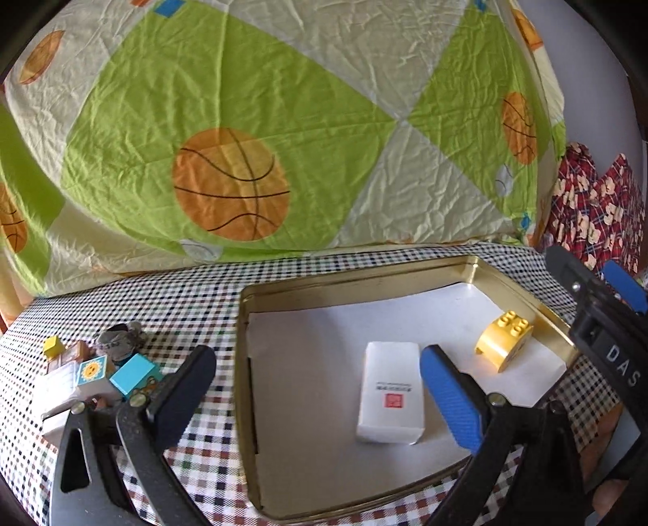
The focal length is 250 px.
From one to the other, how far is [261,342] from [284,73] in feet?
1.029

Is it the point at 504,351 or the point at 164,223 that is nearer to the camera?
the point at 504,351

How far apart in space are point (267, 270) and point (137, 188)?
8.96 inches

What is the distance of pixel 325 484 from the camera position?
4.48 inches

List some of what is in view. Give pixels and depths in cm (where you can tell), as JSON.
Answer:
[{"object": "red stamp", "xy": [391, 399], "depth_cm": 13.8}, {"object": "checked tablecloth", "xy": [195, 299], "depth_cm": 29.7}, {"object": "yellow toy brick", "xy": [504, 338], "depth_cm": 15.5}, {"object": "gold tin tray", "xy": [242, 364]}]

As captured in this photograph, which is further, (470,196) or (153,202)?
(470,196)

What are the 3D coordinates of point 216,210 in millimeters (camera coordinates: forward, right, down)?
(298, -132, -87)

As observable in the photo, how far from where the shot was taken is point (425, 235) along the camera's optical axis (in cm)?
38.3

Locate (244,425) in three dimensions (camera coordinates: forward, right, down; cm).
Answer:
(12.6, -4.4, 8.9)

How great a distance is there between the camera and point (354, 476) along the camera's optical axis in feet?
0.386

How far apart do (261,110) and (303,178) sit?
107 millimetres

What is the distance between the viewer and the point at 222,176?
28.0cm

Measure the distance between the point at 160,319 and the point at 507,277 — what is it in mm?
418

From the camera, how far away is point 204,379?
9.1 centimetres

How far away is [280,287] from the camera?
236mm

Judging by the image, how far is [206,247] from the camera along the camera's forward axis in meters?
0.341

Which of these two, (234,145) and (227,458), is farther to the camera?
(234,145)

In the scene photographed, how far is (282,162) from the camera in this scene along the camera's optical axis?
288 millimetres
